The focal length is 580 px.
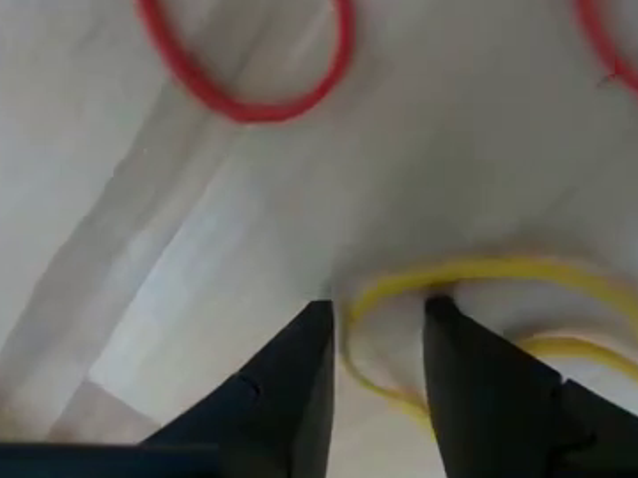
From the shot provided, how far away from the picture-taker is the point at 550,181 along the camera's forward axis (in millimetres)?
81

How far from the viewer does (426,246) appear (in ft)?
0.299

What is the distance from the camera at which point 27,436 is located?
0.494 ft

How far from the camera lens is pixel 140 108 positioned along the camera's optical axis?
0.298 feet

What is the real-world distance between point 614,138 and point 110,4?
73 millimetres

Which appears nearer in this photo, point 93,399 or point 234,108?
point 234,108

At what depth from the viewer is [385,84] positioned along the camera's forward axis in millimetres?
79

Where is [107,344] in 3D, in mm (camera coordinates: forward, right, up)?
(123, -46, -23)

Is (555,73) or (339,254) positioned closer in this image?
(555,73)

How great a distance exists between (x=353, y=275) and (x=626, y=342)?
44 mm

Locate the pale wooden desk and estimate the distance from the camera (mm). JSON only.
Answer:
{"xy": [4, 206], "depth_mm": 109}

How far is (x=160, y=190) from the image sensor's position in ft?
0.322

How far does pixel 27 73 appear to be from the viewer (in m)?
0.092

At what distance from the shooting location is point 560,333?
0.306 feet

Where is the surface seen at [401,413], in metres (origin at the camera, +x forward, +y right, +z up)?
(0.112, 0.016, -0.034)

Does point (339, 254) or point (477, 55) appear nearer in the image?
point (477, 55)

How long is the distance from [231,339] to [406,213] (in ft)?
0.149

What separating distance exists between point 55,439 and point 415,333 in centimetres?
10.3
